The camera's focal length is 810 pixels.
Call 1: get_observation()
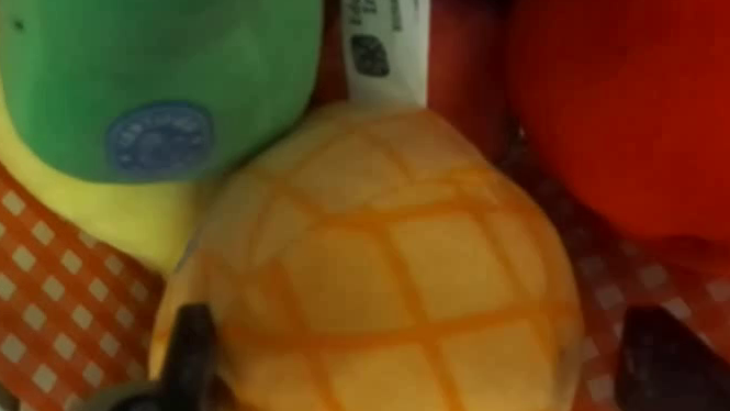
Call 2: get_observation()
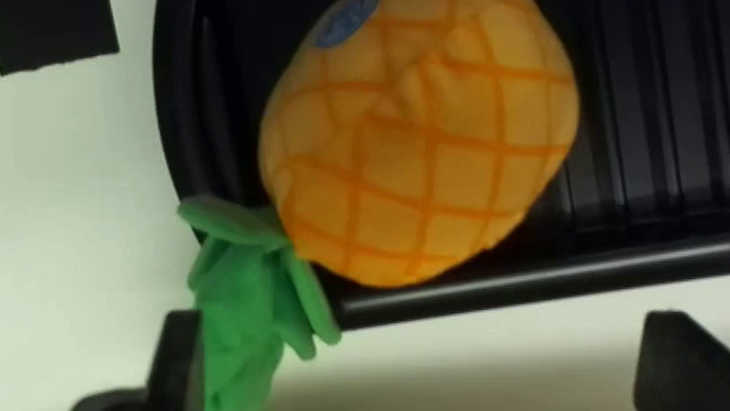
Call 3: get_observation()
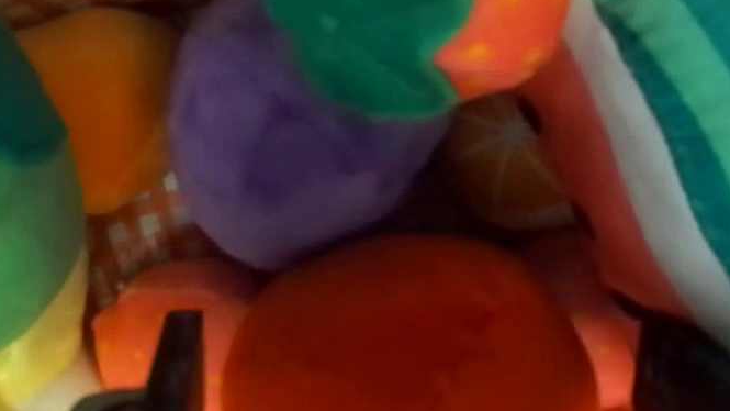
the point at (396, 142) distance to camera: 16 centimeters
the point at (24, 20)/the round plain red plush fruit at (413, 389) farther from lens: The point at (24, 20)
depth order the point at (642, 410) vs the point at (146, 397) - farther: The point at (642, 410)
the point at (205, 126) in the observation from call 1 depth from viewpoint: 14 centimeters
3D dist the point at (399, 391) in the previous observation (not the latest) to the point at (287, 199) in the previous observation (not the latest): 11 centimeters
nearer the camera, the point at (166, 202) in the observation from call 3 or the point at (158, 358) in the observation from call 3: The point at (158, 358) in the observation from call 3
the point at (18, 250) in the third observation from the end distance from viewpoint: 17 centimeters
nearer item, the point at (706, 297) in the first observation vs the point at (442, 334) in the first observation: The point at (442, 334) in the first observation
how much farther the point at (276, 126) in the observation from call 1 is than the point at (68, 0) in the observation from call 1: 3 centimeters
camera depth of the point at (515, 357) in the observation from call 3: 15 centimeters
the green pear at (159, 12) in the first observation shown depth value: 12 centimeters
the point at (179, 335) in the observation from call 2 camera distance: 14 centimeters
